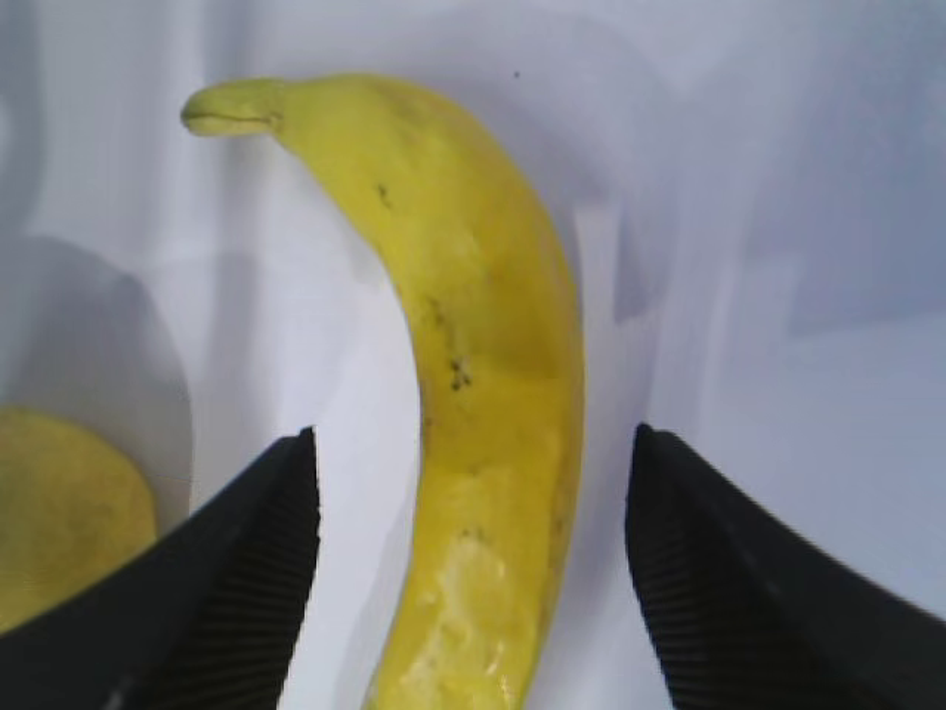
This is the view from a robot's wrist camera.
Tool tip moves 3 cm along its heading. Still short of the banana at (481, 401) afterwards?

no

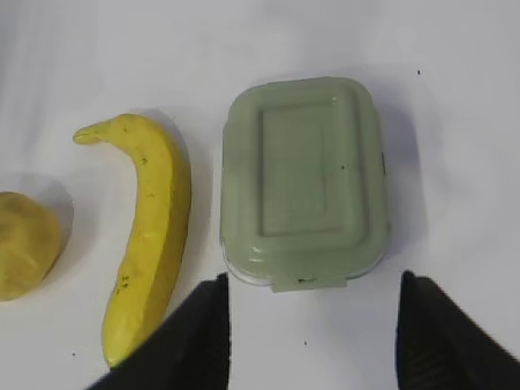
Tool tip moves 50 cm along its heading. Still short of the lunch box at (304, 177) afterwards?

no

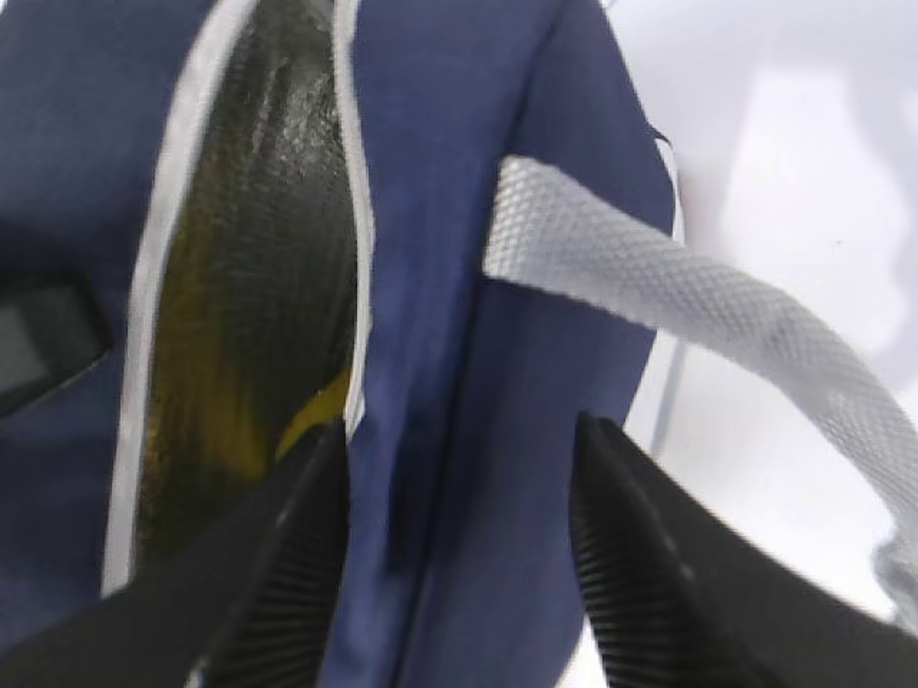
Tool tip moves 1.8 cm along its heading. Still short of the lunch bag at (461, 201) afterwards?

no

